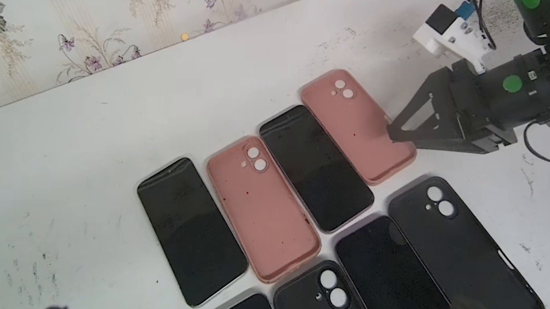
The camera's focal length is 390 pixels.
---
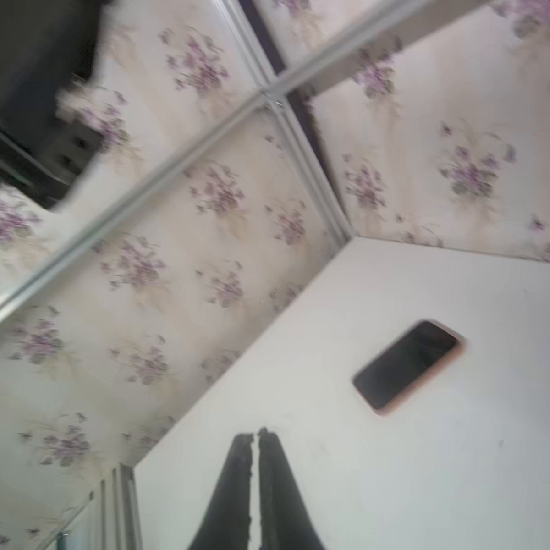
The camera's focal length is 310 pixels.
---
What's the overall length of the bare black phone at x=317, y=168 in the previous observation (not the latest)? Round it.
roughly 14 centimeters

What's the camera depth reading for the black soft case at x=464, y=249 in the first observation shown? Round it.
roughly 39 centimeters

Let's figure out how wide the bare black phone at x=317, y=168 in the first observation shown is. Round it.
roughly 7 centimeters

